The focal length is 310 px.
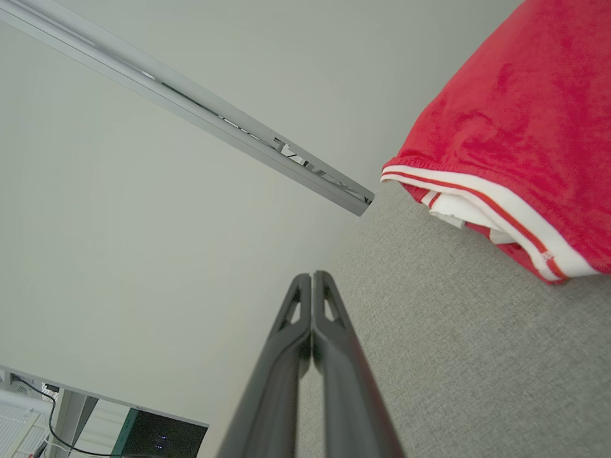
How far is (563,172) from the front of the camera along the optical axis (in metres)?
0.14

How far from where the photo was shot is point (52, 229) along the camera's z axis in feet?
2.28

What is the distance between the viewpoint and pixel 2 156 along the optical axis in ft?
1.95

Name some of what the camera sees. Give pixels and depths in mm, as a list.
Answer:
- garment (571, 139): 139 mm

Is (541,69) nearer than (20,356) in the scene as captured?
Yes

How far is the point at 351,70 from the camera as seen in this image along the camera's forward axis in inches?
23.35

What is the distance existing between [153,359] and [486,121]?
1.02 m

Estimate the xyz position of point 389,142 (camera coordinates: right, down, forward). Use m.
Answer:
(0.179, -0.186, 0.667)

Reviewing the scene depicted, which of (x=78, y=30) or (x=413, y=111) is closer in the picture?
(x=78, y=30)

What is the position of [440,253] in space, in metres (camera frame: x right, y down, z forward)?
(0.105, 0.019, 0.243)

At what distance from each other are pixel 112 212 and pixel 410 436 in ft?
2.36

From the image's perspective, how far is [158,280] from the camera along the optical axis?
2.586ft

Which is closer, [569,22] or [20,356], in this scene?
[569,22]

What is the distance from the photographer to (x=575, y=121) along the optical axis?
0.14 metres

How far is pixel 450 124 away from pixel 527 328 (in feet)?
0.42

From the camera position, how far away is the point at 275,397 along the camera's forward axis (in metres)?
0.06

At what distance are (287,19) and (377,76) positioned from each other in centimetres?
19.4

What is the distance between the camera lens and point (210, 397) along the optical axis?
100.1 cm
